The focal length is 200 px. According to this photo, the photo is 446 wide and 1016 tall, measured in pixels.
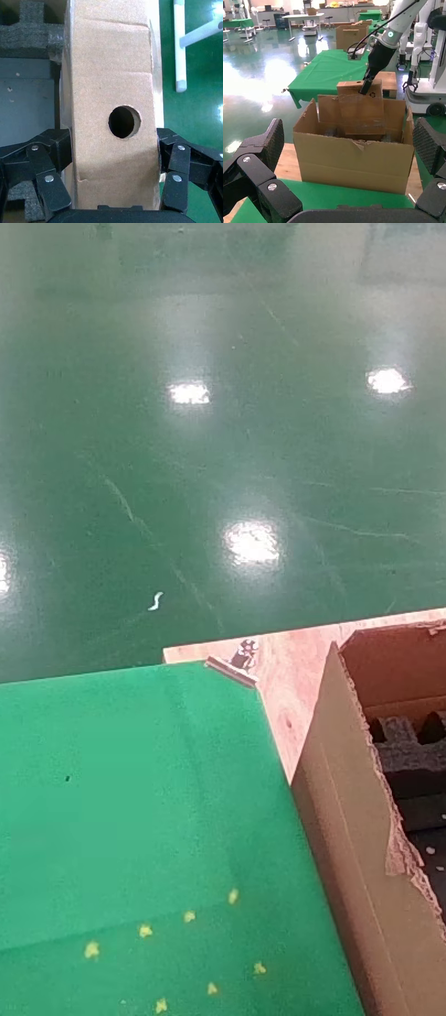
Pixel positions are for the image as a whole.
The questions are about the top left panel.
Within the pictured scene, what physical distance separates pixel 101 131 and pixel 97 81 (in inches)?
1.12

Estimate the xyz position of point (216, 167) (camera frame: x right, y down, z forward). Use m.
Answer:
(0.054, 0.029, 0.106)

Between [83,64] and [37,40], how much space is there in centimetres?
29.9

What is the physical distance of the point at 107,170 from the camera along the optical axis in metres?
0.115

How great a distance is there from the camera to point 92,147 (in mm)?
113

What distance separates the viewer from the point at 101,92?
4.60 inches

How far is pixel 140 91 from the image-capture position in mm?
124

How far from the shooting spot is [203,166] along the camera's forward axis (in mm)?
110

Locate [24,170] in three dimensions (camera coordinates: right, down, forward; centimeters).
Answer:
(-4.6, 3.1, 10.3)

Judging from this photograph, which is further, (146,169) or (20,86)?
(20,86)

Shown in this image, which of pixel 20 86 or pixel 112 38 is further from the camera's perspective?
pixel 20 86

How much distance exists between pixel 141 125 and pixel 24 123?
41.4 centimetres

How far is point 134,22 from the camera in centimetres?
12.6

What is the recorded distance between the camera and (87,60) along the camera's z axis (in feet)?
0.380

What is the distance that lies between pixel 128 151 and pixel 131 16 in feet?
0.268

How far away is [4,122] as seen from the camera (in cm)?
45.7

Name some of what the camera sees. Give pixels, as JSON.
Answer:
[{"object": "box", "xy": [111, 116]}]
